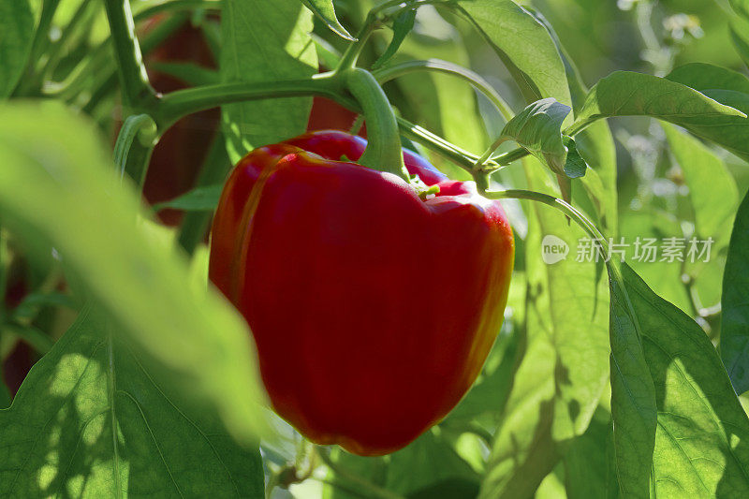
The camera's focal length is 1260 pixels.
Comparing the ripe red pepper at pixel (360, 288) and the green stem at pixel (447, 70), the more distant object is the green stem.
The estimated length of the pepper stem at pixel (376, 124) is 0.034 metres.
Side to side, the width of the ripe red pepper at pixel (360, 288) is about 0.086 metres.
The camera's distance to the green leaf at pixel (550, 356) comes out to 0.416 metres.
